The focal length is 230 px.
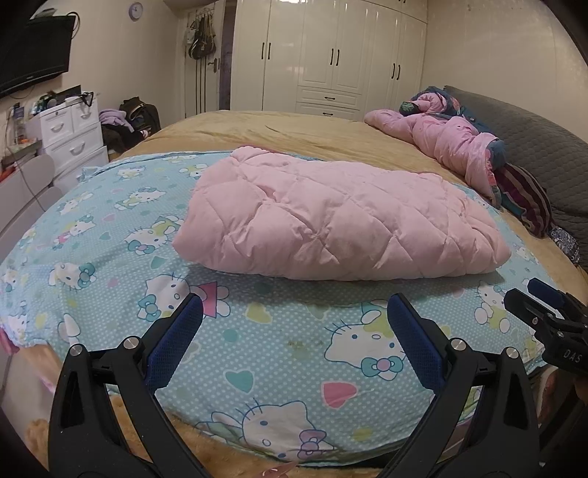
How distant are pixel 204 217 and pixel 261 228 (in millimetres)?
66

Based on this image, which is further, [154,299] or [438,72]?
[438,72]

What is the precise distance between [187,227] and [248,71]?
2687mm

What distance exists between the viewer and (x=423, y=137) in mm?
1085

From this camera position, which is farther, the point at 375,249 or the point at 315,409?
the point at 375,249

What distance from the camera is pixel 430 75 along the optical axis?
1937 mm

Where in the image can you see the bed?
(294, 128)

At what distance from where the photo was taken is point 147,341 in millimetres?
66

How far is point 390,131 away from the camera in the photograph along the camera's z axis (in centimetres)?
137.4

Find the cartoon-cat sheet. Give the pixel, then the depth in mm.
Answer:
(257, 353), 206 mm

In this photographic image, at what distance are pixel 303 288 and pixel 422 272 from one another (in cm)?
16.6

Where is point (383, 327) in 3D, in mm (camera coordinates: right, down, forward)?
(108, 112, 242)

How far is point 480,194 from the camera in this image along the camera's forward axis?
71.0 cm

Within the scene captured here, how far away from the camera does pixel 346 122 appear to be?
61.42 inches

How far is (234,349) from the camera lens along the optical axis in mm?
208

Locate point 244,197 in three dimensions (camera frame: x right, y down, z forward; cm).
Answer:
(-6.0, -4.6, 27.0)

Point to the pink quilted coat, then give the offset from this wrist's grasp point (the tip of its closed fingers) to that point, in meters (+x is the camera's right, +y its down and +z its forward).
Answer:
[331,224], offset (0.043, -0.046, 0.122)

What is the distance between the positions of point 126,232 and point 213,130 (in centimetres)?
81.1

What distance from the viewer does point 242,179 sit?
30.5cm

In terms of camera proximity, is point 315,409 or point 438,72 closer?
point 315,409
